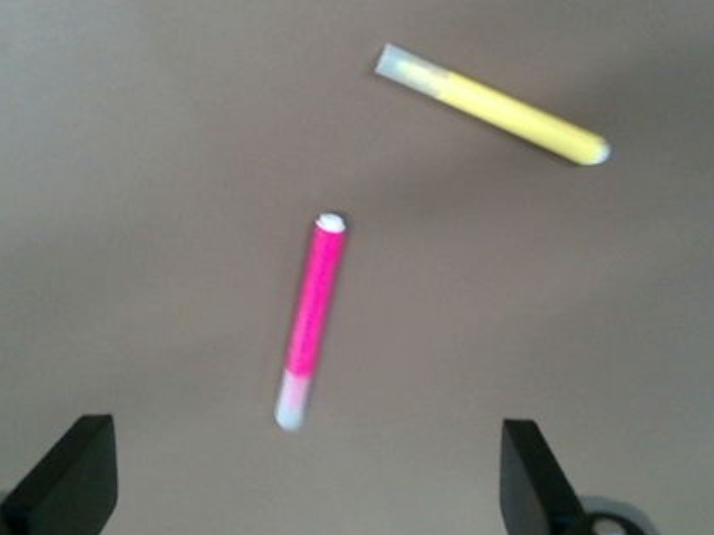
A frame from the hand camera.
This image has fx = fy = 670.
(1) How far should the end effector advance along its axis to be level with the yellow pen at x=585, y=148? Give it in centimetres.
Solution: 19.4 cm
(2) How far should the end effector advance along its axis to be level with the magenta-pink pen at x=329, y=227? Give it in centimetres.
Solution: 19.8 cm
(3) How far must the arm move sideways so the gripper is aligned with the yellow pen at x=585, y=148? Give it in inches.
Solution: right by 5.2 in
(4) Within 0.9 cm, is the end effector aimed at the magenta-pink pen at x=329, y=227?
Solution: no
